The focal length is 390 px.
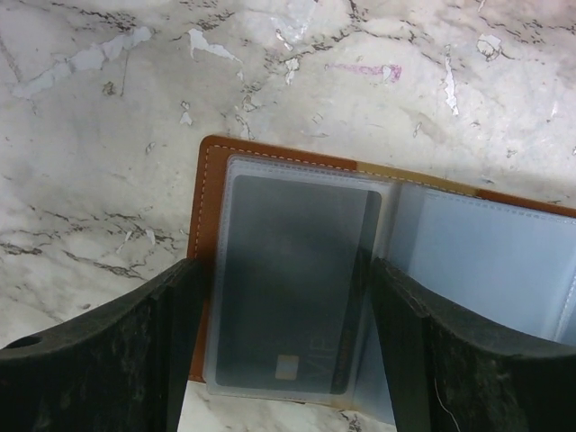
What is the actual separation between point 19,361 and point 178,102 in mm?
111

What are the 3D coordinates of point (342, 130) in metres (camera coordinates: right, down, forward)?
(0.020, -0.031, 0.142)

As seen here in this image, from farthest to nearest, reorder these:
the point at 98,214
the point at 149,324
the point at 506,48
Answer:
1. the point at 98,214
2. the point at 506,48
3. the point at 149,324

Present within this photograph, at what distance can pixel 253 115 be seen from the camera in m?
0.144

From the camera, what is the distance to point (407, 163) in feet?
0.465

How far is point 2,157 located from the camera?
0.158m

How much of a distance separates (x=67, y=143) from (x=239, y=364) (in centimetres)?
11.2

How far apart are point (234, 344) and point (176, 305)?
0.162ft

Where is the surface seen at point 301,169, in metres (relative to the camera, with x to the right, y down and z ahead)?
(0.005, -0.017, 0.144)

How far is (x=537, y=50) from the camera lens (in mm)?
128

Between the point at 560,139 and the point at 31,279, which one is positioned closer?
the point at 560,139

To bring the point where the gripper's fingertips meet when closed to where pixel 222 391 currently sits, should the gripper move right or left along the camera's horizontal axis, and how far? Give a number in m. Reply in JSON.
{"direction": "left", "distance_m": 0.027}

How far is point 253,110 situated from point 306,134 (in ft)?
0.070

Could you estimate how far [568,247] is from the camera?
0.129 meters

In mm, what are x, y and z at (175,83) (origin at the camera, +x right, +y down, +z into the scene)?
(-41, -49, 144)

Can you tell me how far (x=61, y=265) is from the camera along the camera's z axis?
16.7 centimetres

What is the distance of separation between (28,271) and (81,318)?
0.330 feet

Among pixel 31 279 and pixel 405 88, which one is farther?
pixel 31 279

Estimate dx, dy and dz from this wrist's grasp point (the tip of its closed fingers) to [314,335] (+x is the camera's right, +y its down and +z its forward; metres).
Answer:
(0.011, 0.028, 0.006)

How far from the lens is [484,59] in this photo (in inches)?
5.15

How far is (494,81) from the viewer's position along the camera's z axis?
132 millimetres

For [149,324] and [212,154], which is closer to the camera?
[149,324]

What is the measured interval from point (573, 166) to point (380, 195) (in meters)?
0.070

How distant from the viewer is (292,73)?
0.139m

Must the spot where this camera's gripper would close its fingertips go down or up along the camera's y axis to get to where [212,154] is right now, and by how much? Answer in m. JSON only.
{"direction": "up", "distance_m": 0.043}

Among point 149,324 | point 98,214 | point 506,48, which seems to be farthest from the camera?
point 98,214

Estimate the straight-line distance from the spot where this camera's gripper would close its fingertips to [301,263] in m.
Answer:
0.006
